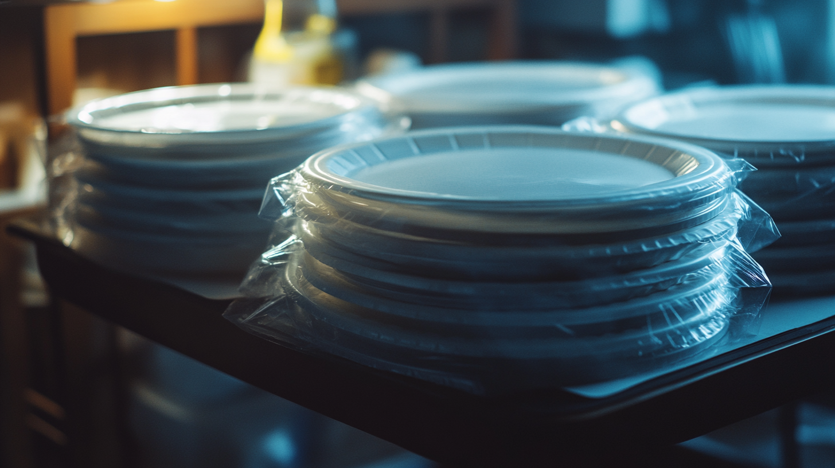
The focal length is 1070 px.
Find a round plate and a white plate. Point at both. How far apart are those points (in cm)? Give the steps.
Round plate: pixel (507, 347), depth ≈ 54.1 cm
White plate: pixel (525, 323), depth ≈ 54.1 cm
Gap across the image ≈ 1.6 cm
Depth gap = 54.1 - 54.1 = 0.0 cm
Straight-line distance = sqrt(gap across the image^2 + depth gap^2) = sqrt(1.6^2 + 0.0^2) = 1.6 cm
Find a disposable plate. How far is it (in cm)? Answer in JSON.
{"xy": [516, 184], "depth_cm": 61.1}
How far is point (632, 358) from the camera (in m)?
0.550
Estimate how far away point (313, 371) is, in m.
0.601
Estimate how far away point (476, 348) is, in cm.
54.5
